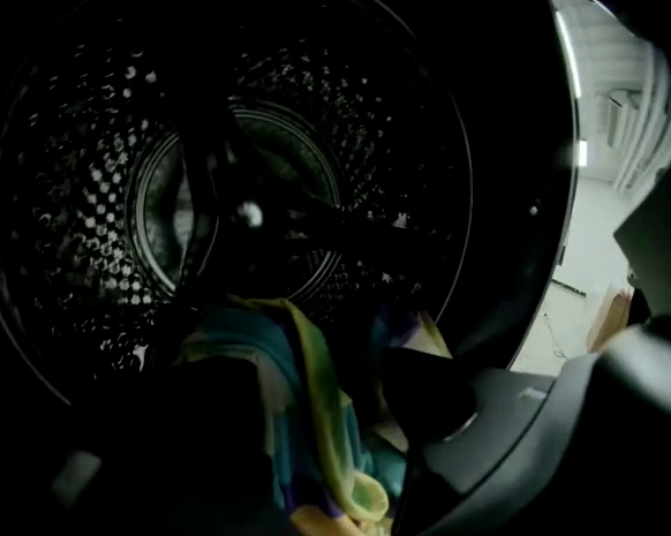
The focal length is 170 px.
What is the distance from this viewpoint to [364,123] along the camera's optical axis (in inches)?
10.16

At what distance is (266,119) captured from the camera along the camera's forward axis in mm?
304

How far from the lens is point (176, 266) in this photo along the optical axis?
0.983ft

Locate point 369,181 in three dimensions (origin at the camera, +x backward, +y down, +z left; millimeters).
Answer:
(-352, -188, -74)

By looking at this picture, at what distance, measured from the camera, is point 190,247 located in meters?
0.303

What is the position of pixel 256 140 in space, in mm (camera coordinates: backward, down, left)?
(-327, -297, 182)

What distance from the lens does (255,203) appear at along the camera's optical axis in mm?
377

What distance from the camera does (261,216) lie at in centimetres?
39.3

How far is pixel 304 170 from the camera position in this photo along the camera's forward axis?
1.364 ft

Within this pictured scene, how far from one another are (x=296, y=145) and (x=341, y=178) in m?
0.143

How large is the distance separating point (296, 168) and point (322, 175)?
0.230ft

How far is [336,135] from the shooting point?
0.338m

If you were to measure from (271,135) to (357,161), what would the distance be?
21.6cm

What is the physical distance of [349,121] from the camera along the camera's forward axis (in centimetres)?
27.6

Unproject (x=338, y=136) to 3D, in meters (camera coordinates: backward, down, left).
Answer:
(-0.336, -0.296, -0.008)
